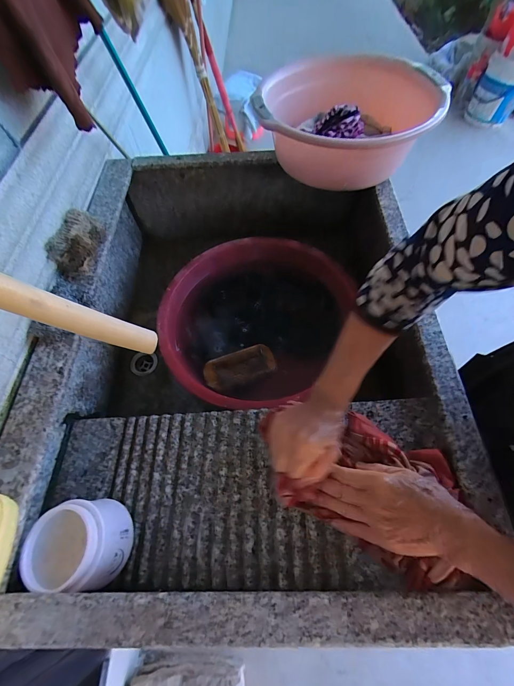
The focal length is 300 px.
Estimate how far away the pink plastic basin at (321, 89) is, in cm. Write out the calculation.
Edges: (250, 103), (449, 103)
Real size: about 37.8 cm
Apparent size = 449 - 250 = 199 px
Distance = focal length * real size / apparent size = 300 * 37.8 / 199 = 57.0 cm
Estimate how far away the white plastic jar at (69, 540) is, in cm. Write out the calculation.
Edges: (21, 548), (132, 548)
Real size: about 13.4 cm
Apparent size = 132 - 21 = 111 px
Distance = focal length * real size / apparent size = 300 * 13.4 / 111 = 36.2 cm
